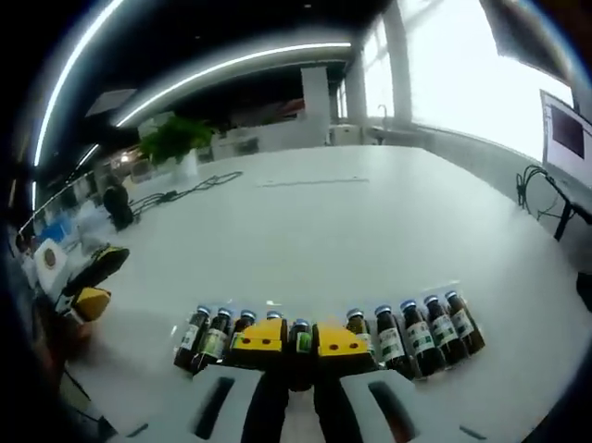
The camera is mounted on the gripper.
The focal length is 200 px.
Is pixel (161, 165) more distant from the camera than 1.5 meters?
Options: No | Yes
No
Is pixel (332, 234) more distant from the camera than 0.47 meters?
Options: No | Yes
No
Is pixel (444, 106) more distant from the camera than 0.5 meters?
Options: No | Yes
Yes
